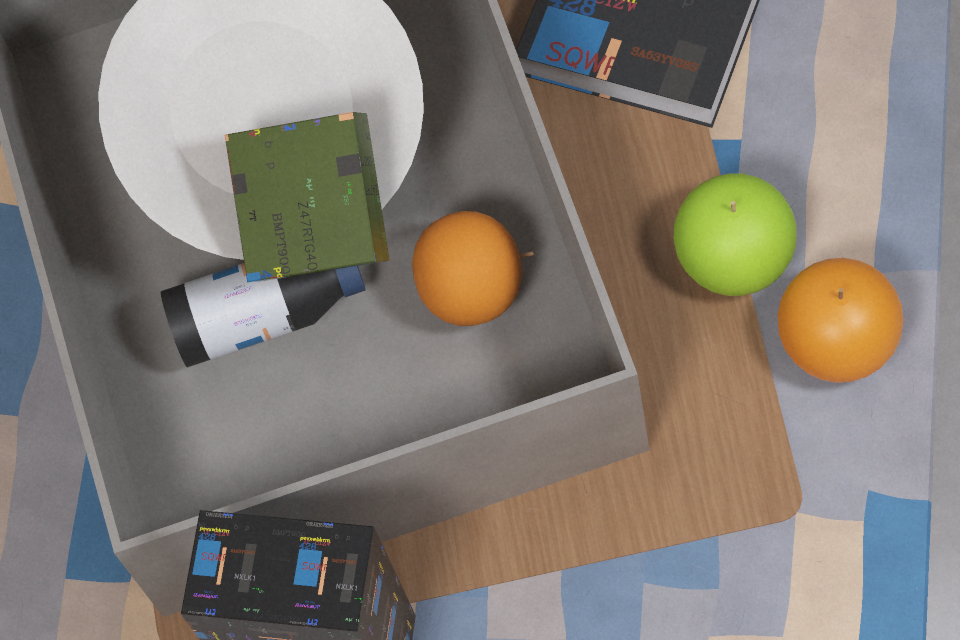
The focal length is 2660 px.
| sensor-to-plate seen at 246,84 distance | 1.57 m |
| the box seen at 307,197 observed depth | 1.50 m |
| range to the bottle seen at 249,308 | 1.57 m |
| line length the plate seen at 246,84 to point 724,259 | 0.30 m |
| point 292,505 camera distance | 1.46 m |
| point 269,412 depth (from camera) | 1.59 m |
